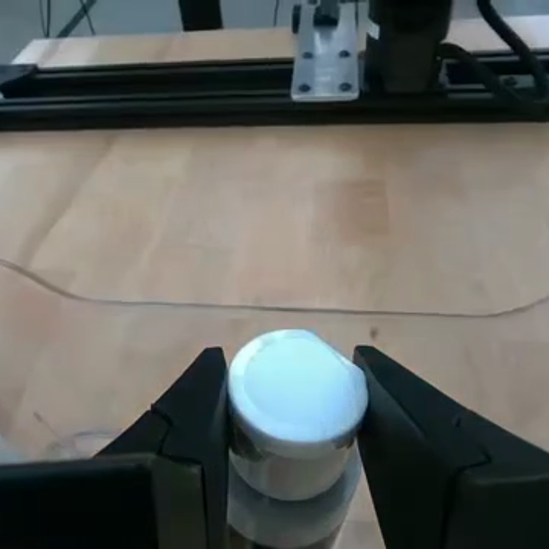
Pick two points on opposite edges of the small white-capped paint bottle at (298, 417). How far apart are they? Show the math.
True span ≈ 3.4 cm
Edges: (298, 330), (298, 499)
Span in pixels = 499 - 330 = 169 px
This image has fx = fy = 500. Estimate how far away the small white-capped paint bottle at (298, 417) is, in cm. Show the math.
Depth = focal length · true span / span in pixels = 500 · 3.4 / 169 = 10.1 cm
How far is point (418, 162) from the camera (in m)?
0.332
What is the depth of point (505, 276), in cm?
26.4
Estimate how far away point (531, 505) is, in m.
0.046
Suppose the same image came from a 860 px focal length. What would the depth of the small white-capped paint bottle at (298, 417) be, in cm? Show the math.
Depth = focal length · true span / span in pixels = 860 · 3.4 / 169 = 17.3 cm
